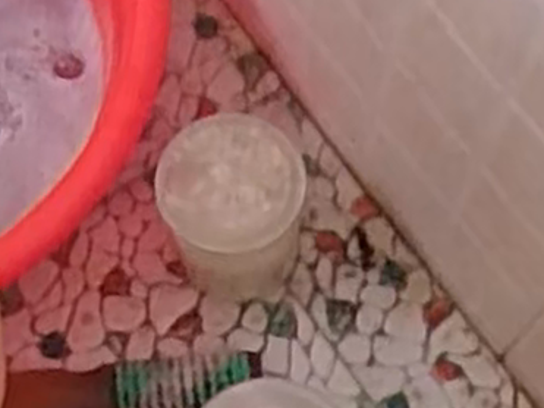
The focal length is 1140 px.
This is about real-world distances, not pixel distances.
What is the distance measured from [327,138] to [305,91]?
0.116ft

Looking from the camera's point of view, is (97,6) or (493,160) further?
(97,6)

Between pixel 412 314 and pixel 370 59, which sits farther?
pixel 412 314

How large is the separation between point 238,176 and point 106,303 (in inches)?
6.27

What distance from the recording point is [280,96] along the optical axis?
807mm

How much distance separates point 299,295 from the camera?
76.8 cm

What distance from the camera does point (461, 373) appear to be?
2.408ft

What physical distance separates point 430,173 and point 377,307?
123mm

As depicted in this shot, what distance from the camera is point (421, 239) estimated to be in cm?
74.0

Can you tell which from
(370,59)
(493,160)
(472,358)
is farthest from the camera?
(472,358)

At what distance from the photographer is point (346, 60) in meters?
0.689

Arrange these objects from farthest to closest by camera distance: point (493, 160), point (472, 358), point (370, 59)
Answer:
point (472, 358), point (370, 59), point (493, 160)

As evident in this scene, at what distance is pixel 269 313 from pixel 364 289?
6.5cm

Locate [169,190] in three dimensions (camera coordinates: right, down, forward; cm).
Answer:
(-6.0, -0.8, 66.3)

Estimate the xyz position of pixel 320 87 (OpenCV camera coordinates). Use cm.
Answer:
(3.2, -7.7, 75.3)

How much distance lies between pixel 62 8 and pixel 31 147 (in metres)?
0.102

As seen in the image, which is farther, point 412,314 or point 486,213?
point 412,314

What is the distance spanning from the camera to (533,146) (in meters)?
0.532

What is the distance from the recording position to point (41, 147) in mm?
785

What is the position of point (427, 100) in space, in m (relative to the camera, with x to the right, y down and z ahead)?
(0.084, -0.056, 0.615)

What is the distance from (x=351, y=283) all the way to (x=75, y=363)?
189 millimetres

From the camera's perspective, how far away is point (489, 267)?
663mm

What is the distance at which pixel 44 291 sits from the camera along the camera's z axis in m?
0.761
